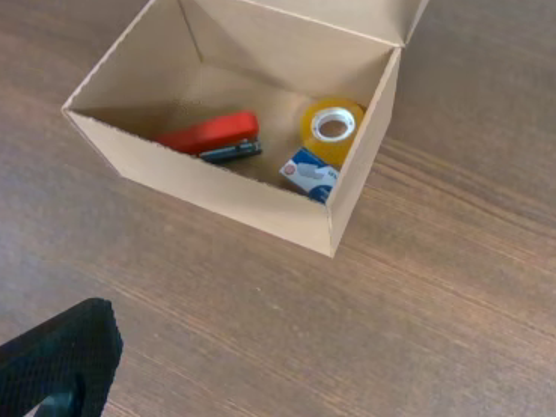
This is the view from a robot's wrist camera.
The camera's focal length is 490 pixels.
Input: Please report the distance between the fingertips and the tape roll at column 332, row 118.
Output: 33.2 centimetres
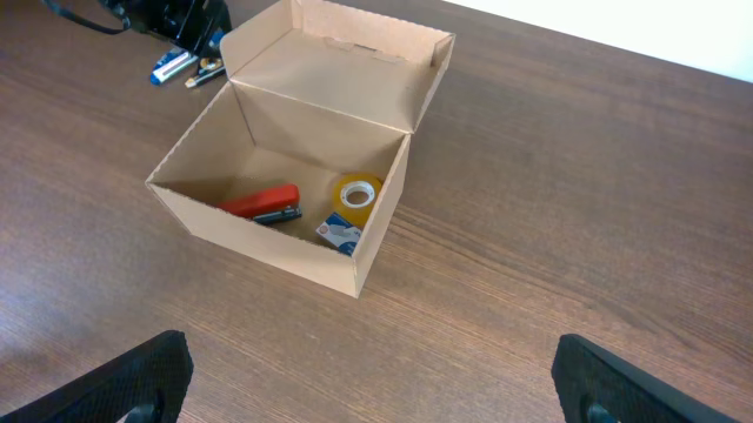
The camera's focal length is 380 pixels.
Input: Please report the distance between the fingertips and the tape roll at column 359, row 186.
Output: 32.8 centimetres
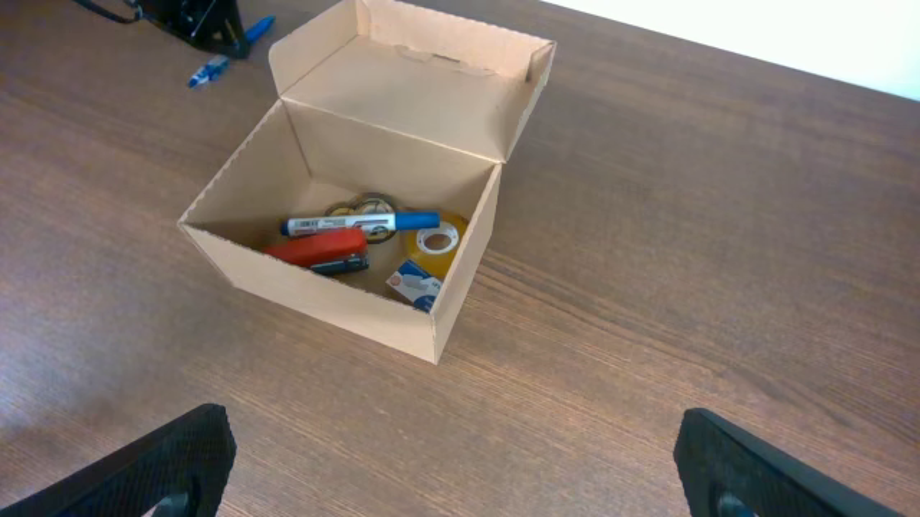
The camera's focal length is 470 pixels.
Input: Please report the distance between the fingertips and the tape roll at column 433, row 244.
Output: 32.0 centimetres
